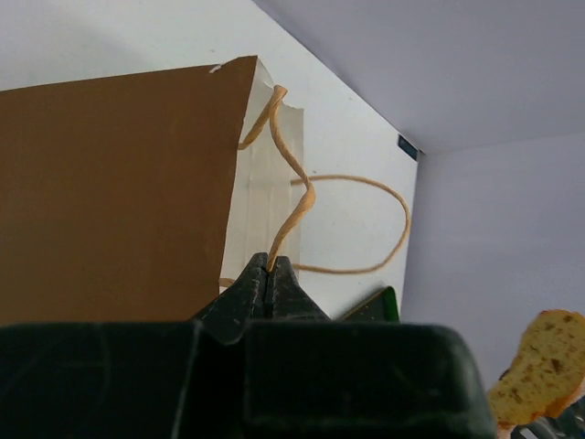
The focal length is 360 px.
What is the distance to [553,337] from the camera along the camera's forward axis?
17.0 cm

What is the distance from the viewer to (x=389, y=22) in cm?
58.7

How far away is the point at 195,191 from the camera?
6.73 inches

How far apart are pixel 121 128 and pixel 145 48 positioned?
35.4cm

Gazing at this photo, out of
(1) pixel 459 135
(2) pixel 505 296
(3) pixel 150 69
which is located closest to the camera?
(3) pixel 150 69

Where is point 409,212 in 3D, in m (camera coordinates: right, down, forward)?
(0.320, -0.027, 0.928)

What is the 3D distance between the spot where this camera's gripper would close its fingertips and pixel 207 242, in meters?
0.038

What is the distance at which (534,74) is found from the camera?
636mm

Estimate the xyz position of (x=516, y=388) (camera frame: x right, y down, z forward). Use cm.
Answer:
(11.0, 7.8, 16.8)

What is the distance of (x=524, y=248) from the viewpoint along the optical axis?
0.784m

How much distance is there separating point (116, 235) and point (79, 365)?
6.46 inches

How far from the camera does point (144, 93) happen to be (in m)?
0.177

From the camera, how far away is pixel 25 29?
0.380 metres

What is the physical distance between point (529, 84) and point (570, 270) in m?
0.378

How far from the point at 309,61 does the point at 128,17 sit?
13.41 inches

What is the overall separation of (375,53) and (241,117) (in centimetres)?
59.9

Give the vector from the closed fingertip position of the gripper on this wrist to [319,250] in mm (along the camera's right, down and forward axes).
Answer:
(71, 36, 547)

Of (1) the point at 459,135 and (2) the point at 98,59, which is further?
(1) the point at 459,135

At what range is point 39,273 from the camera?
18.9 cm

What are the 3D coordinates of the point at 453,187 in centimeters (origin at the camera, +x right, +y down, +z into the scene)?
(44.0, -9.4, 93.4)

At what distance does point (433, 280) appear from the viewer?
90.5cm

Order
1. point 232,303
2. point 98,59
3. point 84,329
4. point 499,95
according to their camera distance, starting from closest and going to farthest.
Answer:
1. point 84,329
2. point 232,303
3. point 98,59
4. point 499,95

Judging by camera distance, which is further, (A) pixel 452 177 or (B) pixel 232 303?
(A) pixel 452 177

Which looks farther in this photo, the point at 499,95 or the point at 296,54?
the point at 499,95

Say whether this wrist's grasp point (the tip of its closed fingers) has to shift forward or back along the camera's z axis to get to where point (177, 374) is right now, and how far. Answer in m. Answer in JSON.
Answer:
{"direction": "back", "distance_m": 0.114}

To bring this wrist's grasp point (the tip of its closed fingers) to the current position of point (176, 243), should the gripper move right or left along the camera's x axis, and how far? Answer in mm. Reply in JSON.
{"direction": "left", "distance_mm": 48}

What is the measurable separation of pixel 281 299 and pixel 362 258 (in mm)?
722
